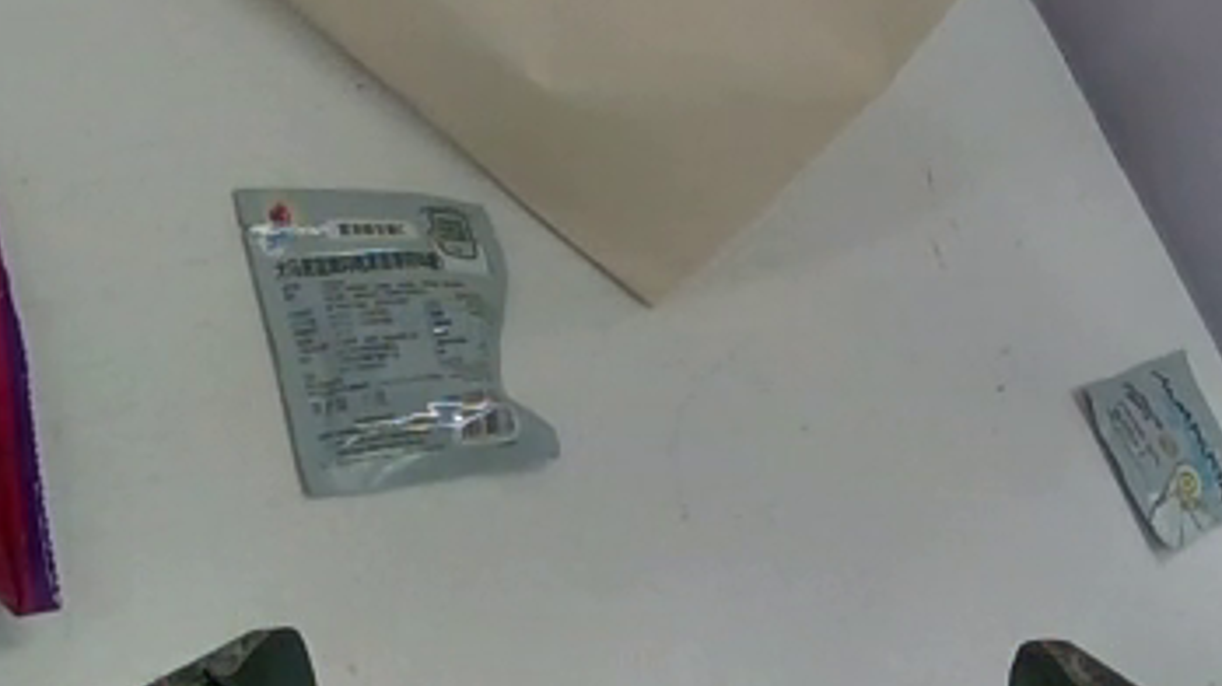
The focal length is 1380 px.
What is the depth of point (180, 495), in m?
0.401
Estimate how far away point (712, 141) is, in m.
0.460
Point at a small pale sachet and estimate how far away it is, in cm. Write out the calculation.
Location: (1171, 446)
Edge pixels: (1132, 369), (1214, 528)
Size in pixels = √((1214 − 1132)² + (528 − 369)²) = 179 px
Physical size ≈ 9.0 cm
Distance from the camera = focal length × physical size ÷ size in pixels = 1380 × 9.0 ÷ 179 = 69.4 cm
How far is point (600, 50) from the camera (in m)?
0.447
